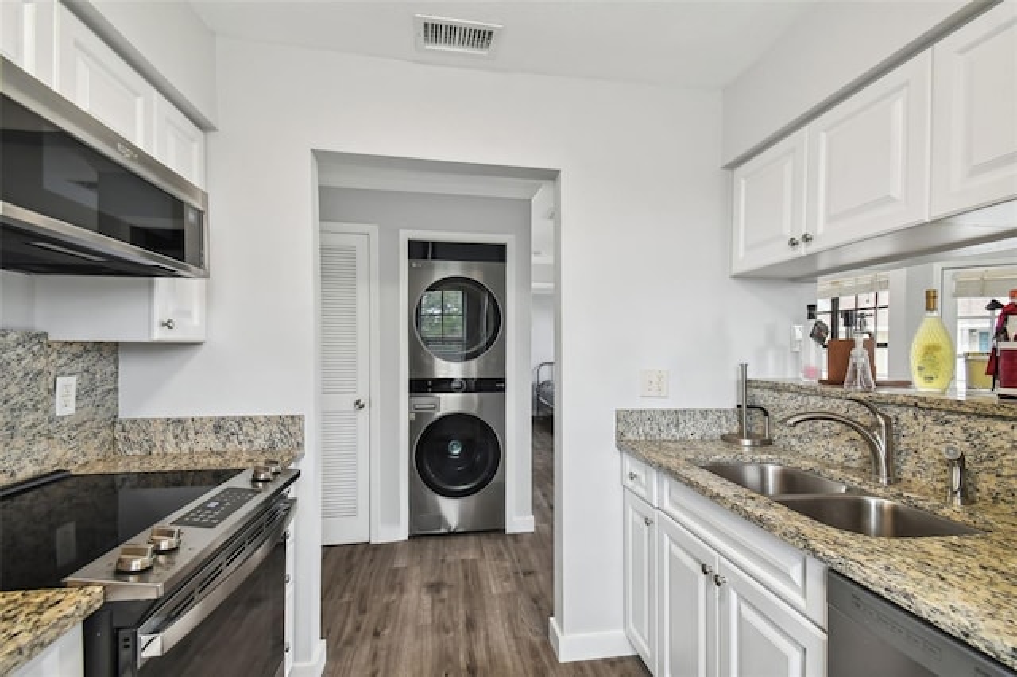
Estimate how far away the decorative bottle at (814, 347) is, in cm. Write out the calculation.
Edge pixels: (815, 305), (807, 380)
Actual span ≈ 34.0 cm
Apparent span = √((815 - 807)² + (380 - 305)²) = 75 px
Focal length ≈ 470 px
Distance from the camera = focal length · actual span / apparent span = 470 · 34.0 / 75 = 213.1 cm
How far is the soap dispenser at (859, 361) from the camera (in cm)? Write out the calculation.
Edge pixels: (860, 331), (860, 391)
Actual span ≈ 21.3 cm
Apparent span = 391 - 331 = 60 px
Distance from the camera = focal length · actual span / apparent span = 470 · 21.3 / 60 = 166.8 cm
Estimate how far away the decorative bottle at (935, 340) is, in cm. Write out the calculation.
Edge pixels: (935, 289), (928, 391)
Actual span ≈ 32.9 cm
Apparent span = √((935 - 928)² + (391 - 289)²) = 102 px
Distance from the camera = focal length · actual span / apparent span = 470 · 32.9 / 102 = 151.6 cm
